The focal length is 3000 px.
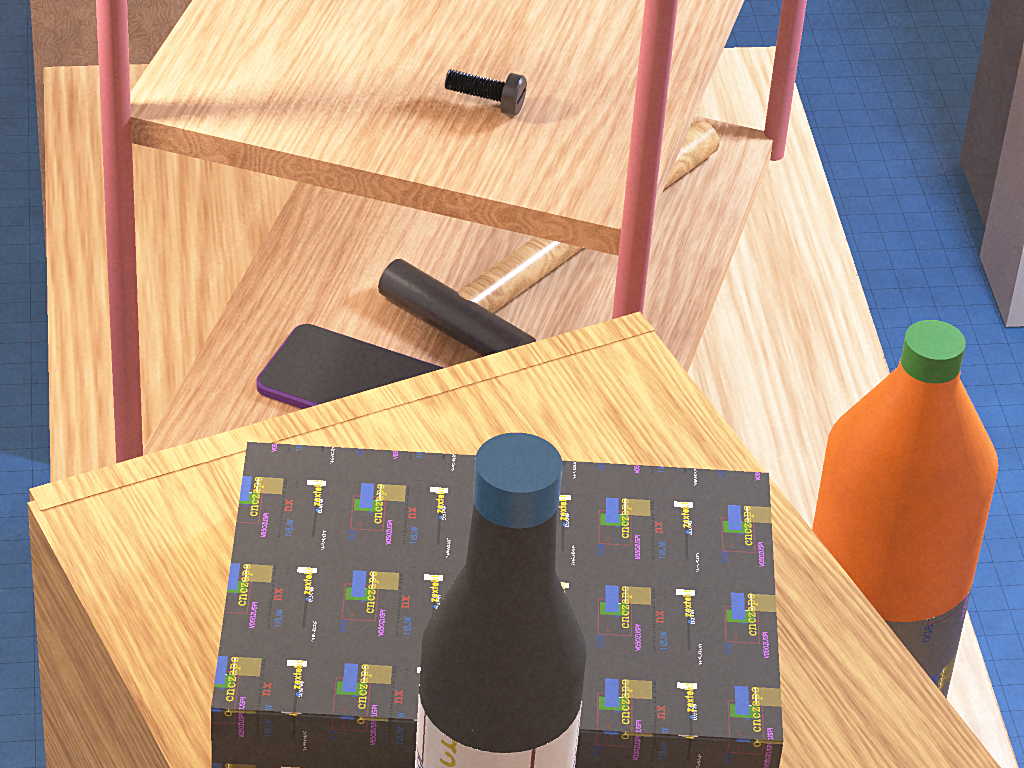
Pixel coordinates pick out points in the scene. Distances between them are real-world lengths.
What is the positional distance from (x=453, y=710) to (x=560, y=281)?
0.905 metres

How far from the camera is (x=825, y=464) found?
1.540 metres

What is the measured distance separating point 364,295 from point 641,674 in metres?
0.752

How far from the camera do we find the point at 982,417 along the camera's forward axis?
2.814 metres

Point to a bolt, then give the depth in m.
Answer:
(491, 89), 1.639 m

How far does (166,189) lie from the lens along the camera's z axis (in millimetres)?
2037

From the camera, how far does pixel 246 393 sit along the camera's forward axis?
73.34 inches

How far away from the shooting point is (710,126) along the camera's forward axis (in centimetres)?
205.3

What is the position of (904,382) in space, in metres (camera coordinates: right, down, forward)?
(0.195, -0.001, 1.493)

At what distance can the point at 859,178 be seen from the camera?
3.076 meters

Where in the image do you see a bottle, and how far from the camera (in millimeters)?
(505, 627), 1055 millimeters

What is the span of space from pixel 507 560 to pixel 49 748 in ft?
1.508

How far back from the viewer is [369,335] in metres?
1.910

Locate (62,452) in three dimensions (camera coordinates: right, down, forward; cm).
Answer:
(-27.5, 4.2, 184.0)

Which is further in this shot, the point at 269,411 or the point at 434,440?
the point at 269,411

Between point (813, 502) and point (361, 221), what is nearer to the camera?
point (813, 502)

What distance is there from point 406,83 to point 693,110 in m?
0.161

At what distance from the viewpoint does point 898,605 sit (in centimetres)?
154.9

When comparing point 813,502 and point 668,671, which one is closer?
point 668,671
